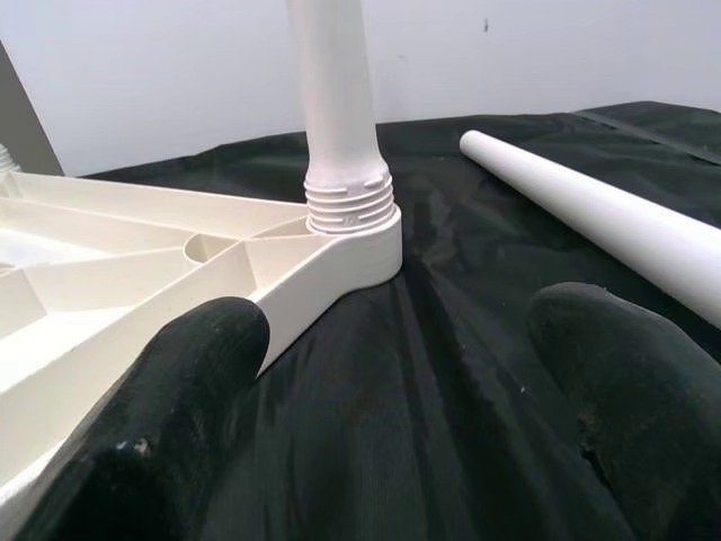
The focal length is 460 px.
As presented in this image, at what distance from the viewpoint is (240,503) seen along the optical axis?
0.443 ft

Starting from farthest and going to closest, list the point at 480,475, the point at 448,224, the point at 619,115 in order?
the point at 619,115, the point at 448,224, the point at 480,475

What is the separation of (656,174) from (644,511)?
1.037 ft

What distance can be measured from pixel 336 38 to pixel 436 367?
0.143 meters

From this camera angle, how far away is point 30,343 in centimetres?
22.6

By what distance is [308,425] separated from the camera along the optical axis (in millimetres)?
159

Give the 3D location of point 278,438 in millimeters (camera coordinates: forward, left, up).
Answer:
(155, 27, -60)

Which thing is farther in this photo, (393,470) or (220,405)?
(393,470)

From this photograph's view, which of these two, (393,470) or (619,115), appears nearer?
(393,470)

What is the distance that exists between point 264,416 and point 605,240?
0.183 meters

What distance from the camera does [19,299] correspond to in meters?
0.240

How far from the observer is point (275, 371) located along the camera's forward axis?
0.185m

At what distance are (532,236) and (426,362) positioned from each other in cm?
11.4

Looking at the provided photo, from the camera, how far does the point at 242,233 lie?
278mm

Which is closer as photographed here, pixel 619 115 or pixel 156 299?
pixel 156 299

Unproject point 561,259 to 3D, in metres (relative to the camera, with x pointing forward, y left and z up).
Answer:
(0.229, -0.102, 0.001)

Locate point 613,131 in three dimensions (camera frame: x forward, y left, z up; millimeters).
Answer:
(419, -234, 120)

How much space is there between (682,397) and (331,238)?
0.557 feet

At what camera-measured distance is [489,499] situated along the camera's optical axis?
12.4 cm

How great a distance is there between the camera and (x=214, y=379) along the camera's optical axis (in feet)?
0.239

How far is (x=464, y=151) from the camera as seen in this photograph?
0.390m

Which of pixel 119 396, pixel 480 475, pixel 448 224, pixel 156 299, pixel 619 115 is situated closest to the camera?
pixel 119 396
